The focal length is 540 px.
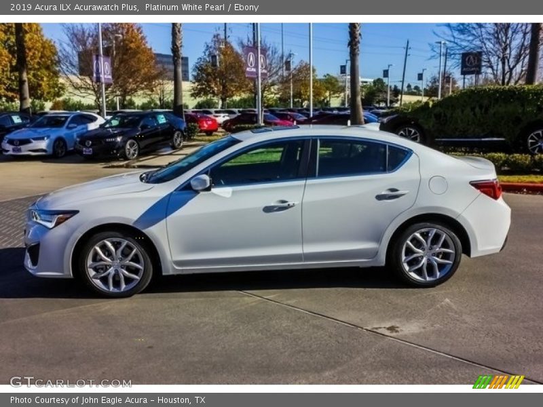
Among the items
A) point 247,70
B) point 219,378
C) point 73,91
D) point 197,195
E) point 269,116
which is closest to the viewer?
point 219,378

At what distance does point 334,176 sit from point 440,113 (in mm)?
9713

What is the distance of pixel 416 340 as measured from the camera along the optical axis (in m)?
4.06

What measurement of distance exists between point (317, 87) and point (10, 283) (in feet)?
226

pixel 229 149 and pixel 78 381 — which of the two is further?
pixel 229 149

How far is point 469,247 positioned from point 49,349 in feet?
12.5

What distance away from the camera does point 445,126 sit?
45.0ft

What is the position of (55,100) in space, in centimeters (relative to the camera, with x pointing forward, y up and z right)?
(4816, 925, -1938)

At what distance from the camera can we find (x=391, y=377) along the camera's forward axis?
11.6 ft

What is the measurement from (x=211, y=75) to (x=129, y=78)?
10.8m

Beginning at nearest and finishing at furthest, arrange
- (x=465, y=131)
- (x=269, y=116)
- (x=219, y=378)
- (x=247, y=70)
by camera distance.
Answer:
1. (x=219, y=378)
2. (x=465, y=131)
3. (x=247, y=70)
4. (x=269, y=116)

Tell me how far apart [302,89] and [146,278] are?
62351mm

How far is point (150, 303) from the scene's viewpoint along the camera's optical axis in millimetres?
4898

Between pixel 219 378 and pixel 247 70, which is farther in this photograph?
pixel 247 70

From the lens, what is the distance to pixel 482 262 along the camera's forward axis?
5.96m

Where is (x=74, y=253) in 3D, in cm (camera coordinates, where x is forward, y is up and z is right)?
(489, -46, -180)

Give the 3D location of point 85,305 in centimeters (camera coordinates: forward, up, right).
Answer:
(487, -93, -169)

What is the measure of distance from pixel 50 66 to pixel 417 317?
4453cm

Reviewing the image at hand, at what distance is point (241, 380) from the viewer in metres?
3.54

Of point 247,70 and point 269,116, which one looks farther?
point 269,116

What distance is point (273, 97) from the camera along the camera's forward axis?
58.3 m

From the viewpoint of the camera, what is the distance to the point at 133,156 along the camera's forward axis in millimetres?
17172

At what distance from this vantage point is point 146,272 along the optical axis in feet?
16.3
